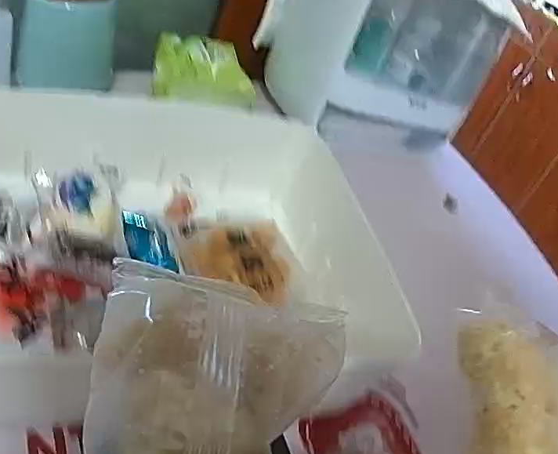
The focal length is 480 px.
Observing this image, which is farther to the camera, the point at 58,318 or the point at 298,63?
the point at 298,63

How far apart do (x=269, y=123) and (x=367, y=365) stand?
0.771ft

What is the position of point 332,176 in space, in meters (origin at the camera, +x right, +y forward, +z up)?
(0.045, 0.397, 0.042)

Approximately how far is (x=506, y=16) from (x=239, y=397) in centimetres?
60.9

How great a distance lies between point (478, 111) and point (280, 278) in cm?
206.2

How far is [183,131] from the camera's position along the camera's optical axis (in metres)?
0.398

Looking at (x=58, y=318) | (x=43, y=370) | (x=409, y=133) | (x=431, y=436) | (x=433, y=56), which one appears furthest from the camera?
(x=409, y=133)

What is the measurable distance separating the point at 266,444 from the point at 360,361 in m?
0.170

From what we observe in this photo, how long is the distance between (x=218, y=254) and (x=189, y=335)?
0.236 metres

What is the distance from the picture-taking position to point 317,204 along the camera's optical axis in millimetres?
412

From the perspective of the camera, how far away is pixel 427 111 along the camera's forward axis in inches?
22.91

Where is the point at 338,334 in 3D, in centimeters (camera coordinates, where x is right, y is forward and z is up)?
(1.5, 12.1, -2.7)

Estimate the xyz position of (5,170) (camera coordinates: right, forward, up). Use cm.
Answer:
(-22.7, 36.3, 5.7)

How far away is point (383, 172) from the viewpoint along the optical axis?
0.620 metres

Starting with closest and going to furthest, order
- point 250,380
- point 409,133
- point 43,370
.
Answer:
point 250,380 < point 43,370 < point 409,133

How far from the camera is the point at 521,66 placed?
185.6 centimetres

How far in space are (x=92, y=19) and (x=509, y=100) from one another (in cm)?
196.2

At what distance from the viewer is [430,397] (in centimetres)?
37.4

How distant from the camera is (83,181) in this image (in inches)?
13.16

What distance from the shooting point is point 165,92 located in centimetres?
49.7

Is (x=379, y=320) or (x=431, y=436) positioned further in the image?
(x=431, y=436)

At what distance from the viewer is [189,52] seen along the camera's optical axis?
1.699ft
